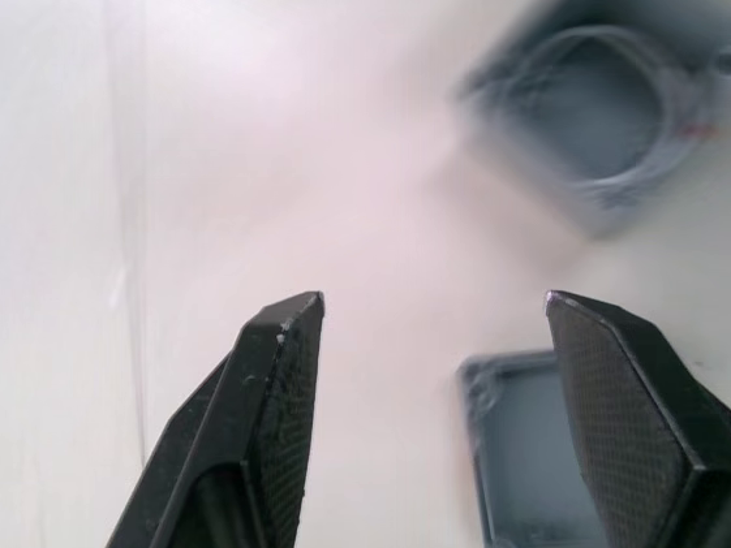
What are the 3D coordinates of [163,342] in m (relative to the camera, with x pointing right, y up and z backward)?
(-0.090, -0.031, -0.231)

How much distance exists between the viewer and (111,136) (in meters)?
0.259

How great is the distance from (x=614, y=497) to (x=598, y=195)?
12.7 cm

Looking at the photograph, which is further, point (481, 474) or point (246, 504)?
point (481, 474)

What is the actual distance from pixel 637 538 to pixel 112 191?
0.257m

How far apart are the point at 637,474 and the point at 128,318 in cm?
22.6

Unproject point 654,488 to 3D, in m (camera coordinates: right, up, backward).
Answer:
(0.035, -0.026, -0.060)

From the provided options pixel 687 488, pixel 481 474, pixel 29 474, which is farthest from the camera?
pixel 29 474

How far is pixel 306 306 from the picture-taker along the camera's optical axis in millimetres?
87

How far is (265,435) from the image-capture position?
63mm

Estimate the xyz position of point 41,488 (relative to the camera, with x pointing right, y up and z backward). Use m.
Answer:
(-0.148, -0.098, -0.238)

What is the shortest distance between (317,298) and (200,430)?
3.8 cm

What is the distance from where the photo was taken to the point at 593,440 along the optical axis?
7.9 cm

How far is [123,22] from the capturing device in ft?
0.882

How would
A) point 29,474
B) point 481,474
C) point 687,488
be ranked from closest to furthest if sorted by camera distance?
point 687,488 → point 481,474 → point 29,474

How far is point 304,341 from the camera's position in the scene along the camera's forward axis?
3.30 inches

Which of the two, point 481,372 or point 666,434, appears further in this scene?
point 481,372

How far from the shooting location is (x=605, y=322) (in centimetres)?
7.5

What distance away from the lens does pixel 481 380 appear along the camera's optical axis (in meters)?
0.174

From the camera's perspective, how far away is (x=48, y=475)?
0.238 meters

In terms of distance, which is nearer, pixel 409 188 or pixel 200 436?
pixel 200 436

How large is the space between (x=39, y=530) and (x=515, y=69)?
283mm
